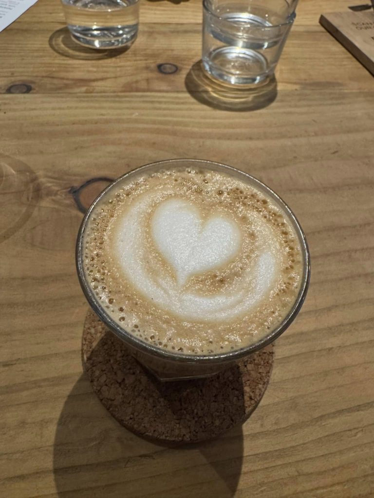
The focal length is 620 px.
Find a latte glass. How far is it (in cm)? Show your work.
Pixel: (183, 360)
Edge pixels: (161, 378), (231, 167)
Span in pixels = √((231 - 161)² + (378 - 167)²) = 222 px
True span ≈ 8.7 cm
Distance = focal length × true span / span in pixels = 620 × 8.7 / 222 = 24.3 cm
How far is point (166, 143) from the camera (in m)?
0.371
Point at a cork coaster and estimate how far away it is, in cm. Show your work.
Pixel: (173, 397)
Edge pixels: (87, 373), (255, 407)
Span in pixels = √((255 - 87)² + (407 - 373)²) = 171 px
True span ≈ 7.6 cm
Distance = focal length × true span / span in pixels = 620 × 7.6 / 171 = 27.6 cm
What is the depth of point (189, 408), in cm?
27.2
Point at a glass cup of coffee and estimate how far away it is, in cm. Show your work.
Pixel: (192, 265)
Edge pixels: (80, 233), (304, 296)
Span in pixels = √((304 - 80)² + (296 - 233)²) = 233 px
True span ≈ 9.5 cm
Distance = focal length × true span / span in pixels = 620 × 9.5 / 233 = 25.3 cm
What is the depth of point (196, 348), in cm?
23.3
